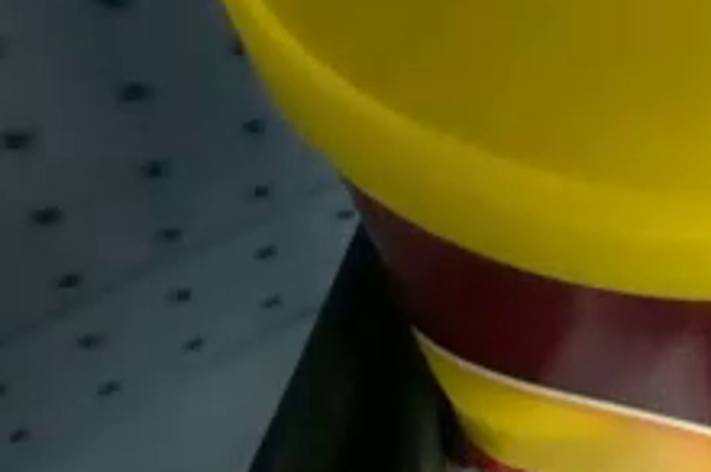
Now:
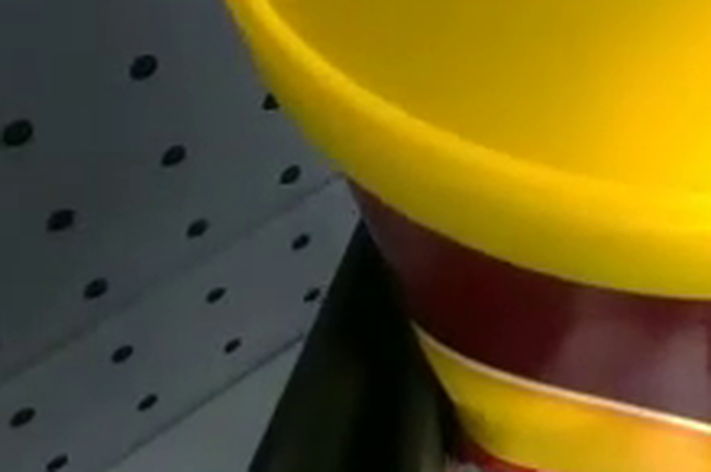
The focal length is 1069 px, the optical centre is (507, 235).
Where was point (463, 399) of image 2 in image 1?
on the gripper
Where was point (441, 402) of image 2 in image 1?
on the gripper
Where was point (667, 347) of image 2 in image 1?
on the gripper
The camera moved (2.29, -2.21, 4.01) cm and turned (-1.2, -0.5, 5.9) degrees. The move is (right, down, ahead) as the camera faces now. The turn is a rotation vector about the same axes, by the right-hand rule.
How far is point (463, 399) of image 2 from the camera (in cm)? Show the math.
Same point in image 1: it moves with the camera, so can't triangulate
Depth by eye ~ 8.1 cm
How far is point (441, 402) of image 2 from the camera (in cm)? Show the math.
Same point in image 1: it moves with the camera, so can't triangulate
Depth by eye ~ 8.7 cm
